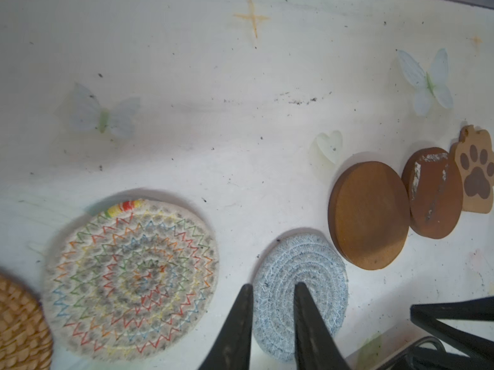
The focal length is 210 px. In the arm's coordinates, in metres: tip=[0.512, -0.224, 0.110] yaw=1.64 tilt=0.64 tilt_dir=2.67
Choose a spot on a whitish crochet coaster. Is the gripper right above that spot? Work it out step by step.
Whitish crochet coaster: pixel (128, 284)
Going straight down, the gripper lands at: (231, 247)
Gap right in the picture ≈ -0.072 m
Gap up in the picture ≈ -0.016 m
Picture right, in the arm's axes = (cos(yaw), sin(yaw)) = (cos(1.64), sin(1.64)) = (-0.069, 0.998)
Picture up, in the arm's axes = (-sin(yaw), cos(yaw)) = (-0.998, -0.069)
Move = gap right × picture right + gap up × picture up = -0.072 × (-0.069, 0.998) + (-0.016) × (-0.998, -0.069) = (0.021, -0.071) m
Target = tip + move = (0.512, -0.224) + (0.021, -0.071) = (0.533, -0.295) m
Distance to move = √(0.021² + (-0.071)²) = 0.074 m
Lined up (within 0.02 m)? 0.074 ≥ 0.02, so no
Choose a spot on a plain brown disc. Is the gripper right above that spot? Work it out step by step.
Plain brown disc: pixel (368, 201)
Going straight down, the gripper lands at: (231, 247)
Gap right in the picture ≈ 0.144 m
Gap up in the picture ≈ 0.035 m
Picture right, in the arm's axes = (cos(yaw), sin(yaw)) = (cos(1.64), sin(1.64)) = (-0.069, 0.998)
Picture up, in the arm's axes = (-sin(yaw), cos(yaw)) = (-0.998, -0.069)
Move = gap right × picture right + gap up × picture up = 0.144 × (-0.069, 0.998) + 0.035 × (-0.998, -0.069) = (-0.045, 0.141) m
Target = tip + move = (0.512, -0.224) + (-0.045, 0.141) = (0.467, -0.083) m
Distance to move = √((-0.045)² + 0.141²) = 0.148 m
Lined up (within 0.02 m)? 0.148 ≥ 0.02, so no
